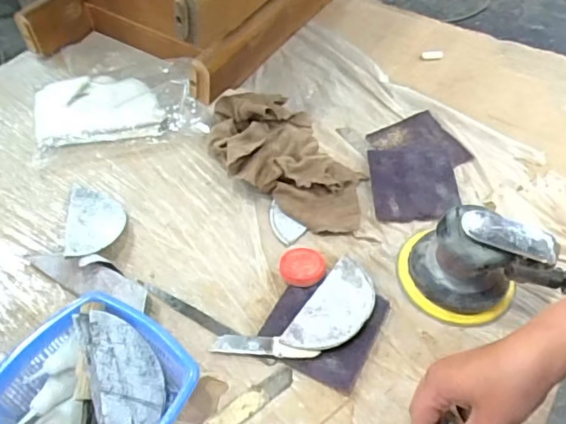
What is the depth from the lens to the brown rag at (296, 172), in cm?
64.2
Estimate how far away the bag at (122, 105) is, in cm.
73.0
